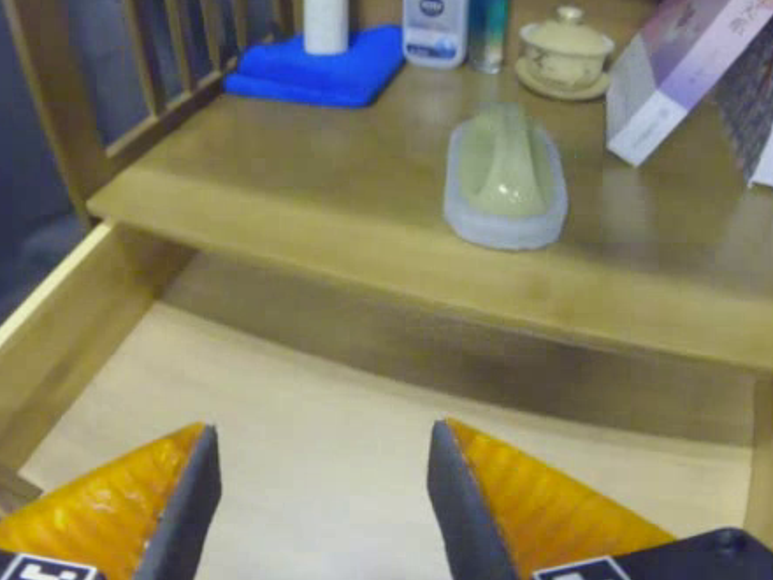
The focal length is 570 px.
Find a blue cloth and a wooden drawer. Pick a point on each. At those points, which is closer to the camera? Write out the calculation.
Blue cloth: pixel (278, 74), depth ≈ 48.3 cm
Wooden drawer: pixel (160, 338), depth ≈ 42.5 cm
Depths: 42.5 < 48.3
Answer: wooden drawer
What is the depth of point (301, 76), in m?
0.477
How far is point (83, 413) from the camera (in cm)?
36.9
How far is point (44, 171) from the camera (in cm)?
121.2
